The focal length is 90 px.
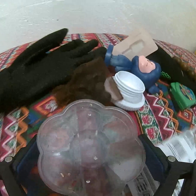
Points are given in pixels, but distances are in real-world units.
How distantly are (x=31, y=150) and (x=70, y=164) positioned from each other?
0.046m

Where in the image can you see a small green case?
[182,95]

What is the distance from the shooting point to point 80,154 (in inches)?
3.34

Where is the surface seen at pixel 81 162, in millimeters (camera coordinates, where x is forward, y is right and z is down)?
(80, -16, 68)

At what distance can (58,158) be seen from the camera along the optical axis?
0.078 metres

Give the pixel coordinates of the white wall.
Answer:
[91, 15]

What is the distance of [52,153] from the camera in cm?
8.0

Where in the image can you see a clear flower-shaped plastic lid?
(91, 150)

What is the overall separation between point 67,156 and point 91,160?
0.026 m

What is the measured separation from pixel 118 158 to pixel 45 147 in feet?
0.268

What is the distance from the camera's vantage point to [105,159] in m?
0.084

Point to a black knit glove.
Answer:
(30,71)

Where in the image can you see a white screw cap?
(128, 93)

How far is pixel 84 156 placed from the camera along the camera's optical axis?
0.084m

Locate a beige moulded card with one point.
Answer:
(136, 44)

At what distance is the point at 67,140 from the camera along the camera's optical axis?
92 millimetres

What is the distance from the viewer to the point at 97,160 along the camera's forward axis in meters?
0.083

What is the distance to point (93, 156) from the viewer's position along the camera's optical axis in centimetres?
8.5

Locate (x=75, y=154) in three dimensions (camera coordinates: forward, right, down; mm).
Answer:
(84, -23, 60)
